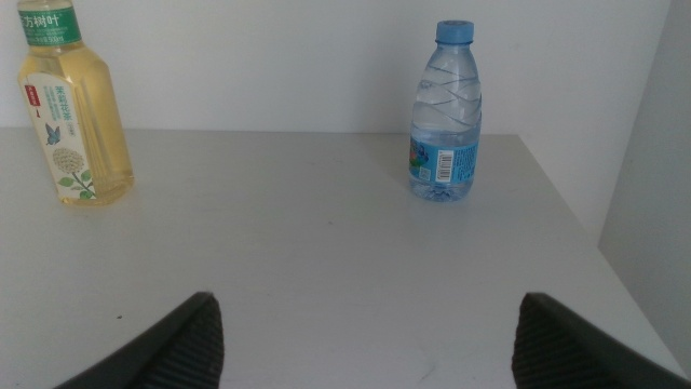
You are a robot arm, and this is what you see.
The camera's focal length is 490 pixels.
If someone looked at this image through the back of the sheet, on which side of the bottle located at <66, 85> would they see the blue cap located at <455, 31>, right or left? left
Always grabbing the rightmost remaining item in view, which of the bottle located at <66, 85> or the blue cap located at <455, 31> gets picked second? the bottle
